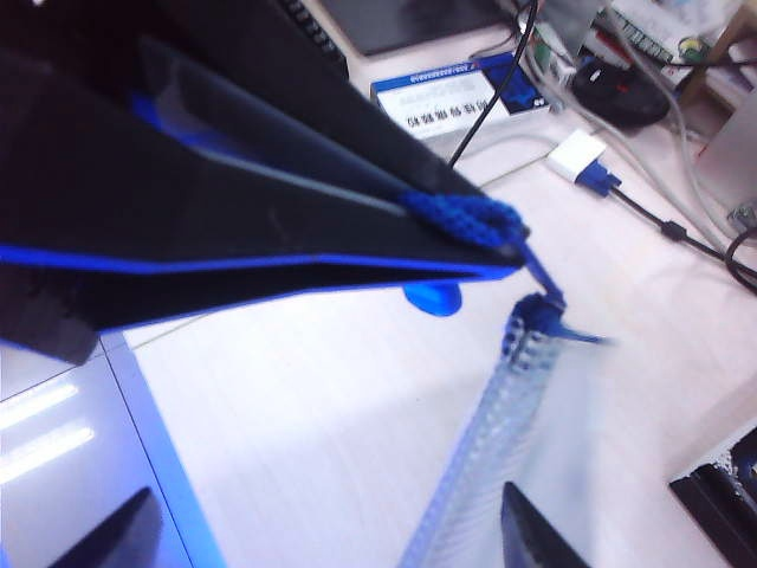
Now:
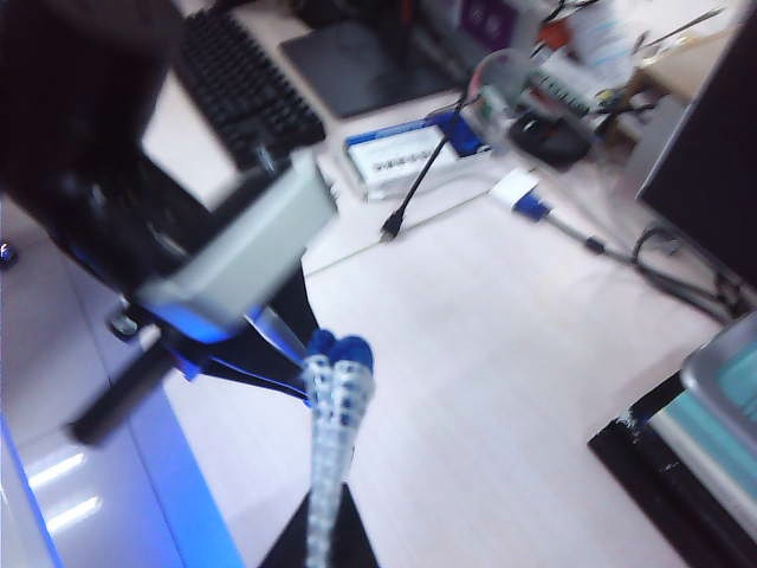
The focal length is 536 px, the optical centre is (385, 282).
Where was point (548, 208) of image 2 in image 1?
[618, 181]
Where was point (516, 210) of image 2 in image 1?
[580, 180]
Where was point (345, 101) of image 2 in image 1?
[371, 33]
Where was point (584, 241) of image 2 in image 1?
[662, 225]
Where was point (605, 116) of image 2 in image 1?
[688, 70]
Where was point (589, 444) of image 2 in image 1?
[672, 485]
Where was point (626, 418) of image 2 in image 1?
[724, 464]
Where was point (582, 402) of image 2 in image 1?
[661, 430]
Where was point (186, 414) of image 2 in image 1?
[180, 433]
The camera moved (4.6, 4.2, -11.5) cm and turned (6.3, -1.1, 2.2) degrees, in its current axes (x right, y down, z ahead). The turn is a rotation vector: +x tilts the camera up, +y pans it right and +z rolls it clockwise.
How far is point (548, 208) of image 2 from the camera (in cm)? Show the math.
In image 1: (618, 181)
Lens distortion: small
With the camera's turn undone = (618, 181) rotated by (-6.3, 1.1, -2.2) degrees = (624, 231)
Parallax in x = 624 - 548 = 76 px
Pixels from centre = 624 - 385 = 239 px
Depth = (focal length * move right - pixels from centre * move ahead) / parallax = (536 * 4.6 - 239 * (-11.5)) / 76 = (2465.6 - (-2748.5)) / 76 = 5214.1 / 76 = 68.6 cm
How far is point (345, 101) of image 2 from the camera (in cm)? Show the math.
In image 1: (371, 33)
Lens distortion: small
With the camera's turn undone = (371, 33) rotated by (-6.3, 1.1, -2.2) degrees = (374, 102)
Parallax in x = 374 - 345 = 29 px
Pixels from centre = 374 - 385 = -11 px
Depth = (focal length * move right - pixels from centre * move ahead) / parallax = (536 * 4.6 - (-11) * (-11.5)) / 29 = (2465.6 - 126.5) / 29 = 2339.1 / 29 = 80.7 cm
